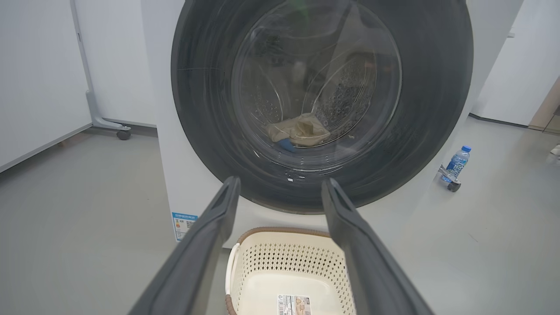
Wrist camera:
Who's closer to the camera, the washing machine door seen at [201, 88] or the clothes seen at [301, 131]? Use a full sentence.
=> In this photo, of the washing machine door seen at [201, 88] and the clothes seen at [301, 131], the one closer to the camera is the washing machine door.
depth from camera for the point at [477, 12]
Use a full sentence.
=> The camera is separated from the point at [477, 12] by 29.7 cm.
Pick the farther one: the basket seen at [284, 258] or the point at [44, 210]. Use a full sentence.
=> Seen from the camera, of the basket seen at [284, 258] and the point at [44, 210] the further one is the point at [44, 210].
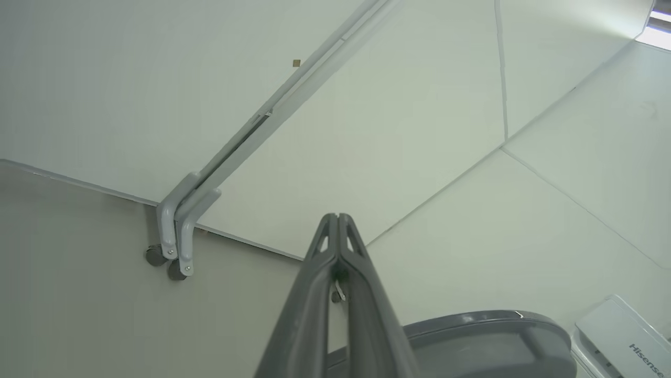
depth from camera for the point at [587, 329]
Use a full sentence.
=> The camera is separated from the point at [587, 329] by 42.6 cm.
